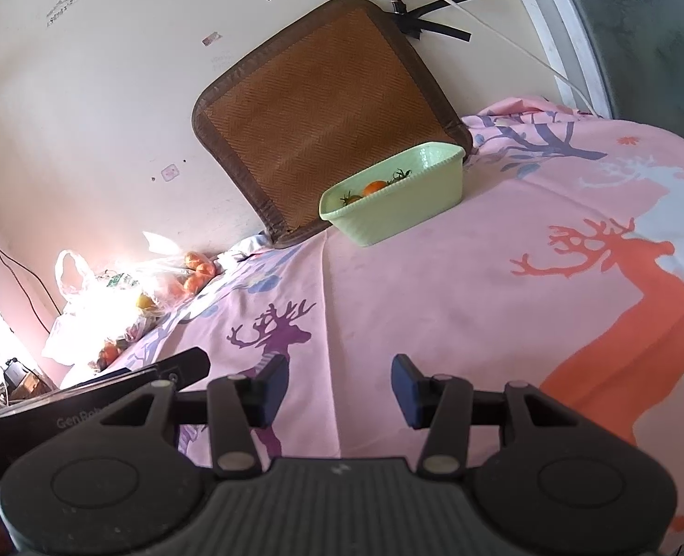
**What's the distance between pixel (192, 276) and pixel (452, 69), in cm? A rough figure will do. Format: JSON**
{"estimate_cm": 58}

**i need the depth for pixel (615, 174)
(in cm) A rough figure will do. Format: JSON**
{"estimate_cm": 23}

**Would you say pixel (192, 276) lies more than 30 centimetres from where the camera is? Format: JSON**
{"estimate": true}

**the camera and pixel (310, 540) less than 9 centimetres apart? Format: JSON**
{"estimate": true}

